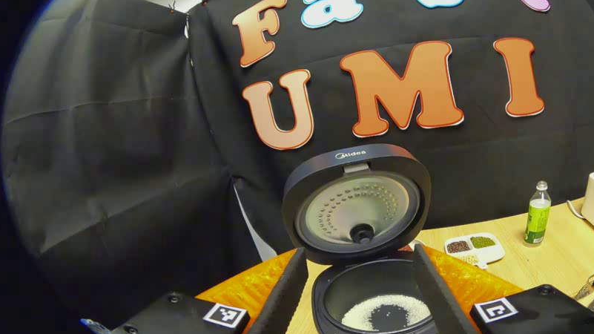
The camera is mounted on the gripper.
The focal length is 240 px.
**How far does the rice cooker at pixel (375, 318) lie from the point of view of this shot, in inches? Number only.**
12.9

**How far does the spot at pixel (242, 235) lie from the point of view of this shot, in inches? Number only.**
42.8

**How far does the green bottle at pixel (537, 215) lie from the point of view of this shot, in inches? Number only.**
13.1

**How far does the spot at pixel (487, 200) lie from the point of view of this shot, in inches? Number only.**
22.6

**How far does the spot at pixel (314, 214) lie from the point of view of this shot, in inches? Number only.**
14.1

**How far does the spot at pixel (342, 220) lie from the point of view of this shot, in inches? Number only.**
14.6

